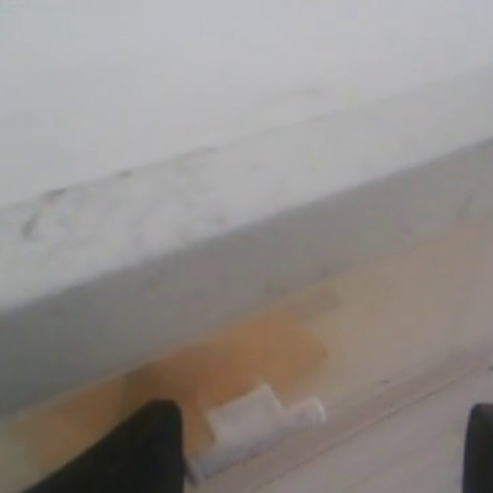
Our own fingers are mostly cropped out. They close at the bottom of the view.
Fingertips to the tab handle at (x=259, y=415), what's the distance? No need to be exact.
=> 1 in
